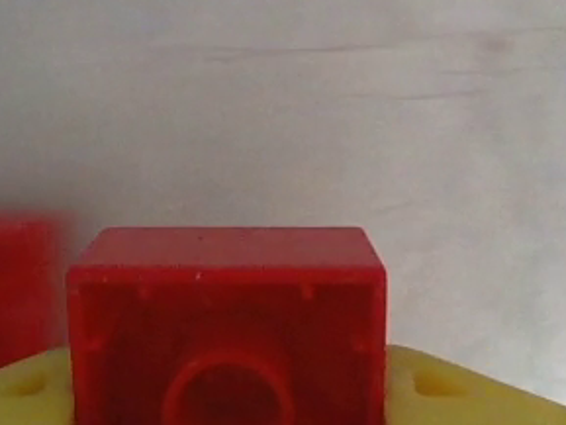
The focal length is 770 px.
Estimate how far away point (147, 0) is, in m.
0.140
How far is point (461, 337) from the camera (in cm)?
13.8
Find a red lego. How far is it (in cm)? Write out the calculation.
Position in the image: (228, 345)
Endpoints: (75, 399), (382, 399)
Span in pixels = 382 - 75 = 307 px
Real span ~ 3.0 cm
Distance from the camera = focal length * real span / span in pixels = 770 * 3.0 / 307 = 7.5 cm
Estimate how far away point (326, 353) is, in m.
0.073
